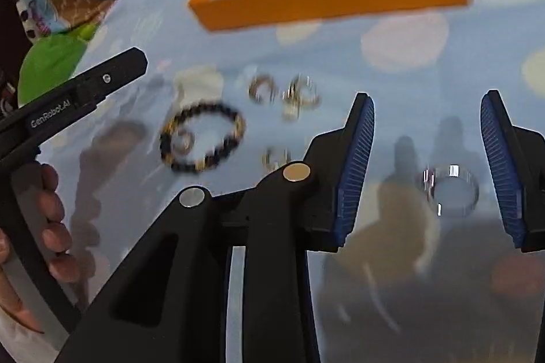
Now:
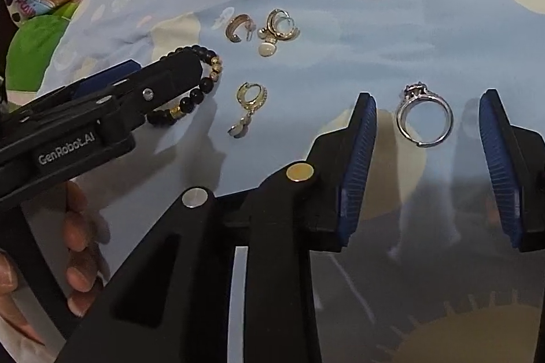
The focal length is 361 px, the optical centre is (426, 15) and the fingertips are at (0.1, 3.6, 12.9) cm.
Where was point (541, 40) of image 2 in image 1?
out of view
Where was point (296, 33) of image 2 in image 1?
[318, 101]
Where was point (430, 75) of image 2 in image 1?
[451, 155]
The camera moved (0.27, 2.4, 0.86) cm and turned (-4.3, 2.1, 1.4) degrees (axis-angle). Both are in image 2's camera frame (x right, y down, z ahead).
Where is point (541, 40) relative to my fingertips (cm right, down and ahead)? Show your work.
In image 1: out of view, so can't triangulate
Depth: about 14.0 cm
Right of the camera = (x - centre x) * depth / focal length = (541 - 426) * 14.0 / 361 = 4.5 cm
Down from the camera = (y - centre y) * depth / focal length = (40 - 15) * 14.0 / 361 = 1.0 cm
Offset = (right, down, depth) - fingertips = (4.5, 1.0, 14.0) - (0.1, 3.6, 12.9) = (4.4, -2.6, 1.1) cm
Between the fingers? no
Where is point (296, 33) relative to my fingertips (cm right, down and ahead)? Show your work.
In image 1: (318, 101)
Lens distortion: too large to triangulate
Depth: about 17.2 cm
Right of the camera: about -6.5 cm
Down from the camera: about 0.9 cm
Offset = (right, down, depth) - fingertips = (-6.5, 0.9, 17.2) - (0.1, 3.6, 12.9) = (-6.6, -2.7, 4.3) cm
Between the fingers? no
